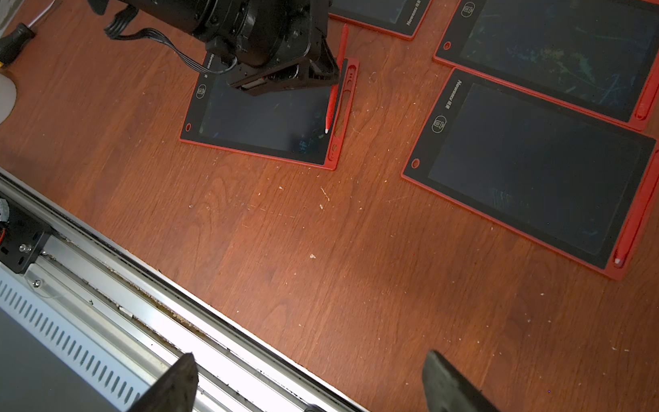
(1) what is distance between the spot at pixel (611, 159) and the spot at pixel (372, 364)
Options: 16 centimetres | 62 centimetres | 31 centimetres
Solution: 31 centimetres
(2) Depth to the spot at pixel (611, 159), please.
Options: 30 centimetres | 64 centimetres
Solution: 30 centimetres
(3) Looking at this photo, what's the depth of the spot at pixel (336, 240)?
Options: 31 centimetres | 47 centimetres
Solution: 31 centimetres
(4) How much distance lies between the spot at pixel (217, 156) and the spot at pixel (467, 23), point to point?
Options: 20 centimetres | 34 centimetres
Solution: 34 centimetres
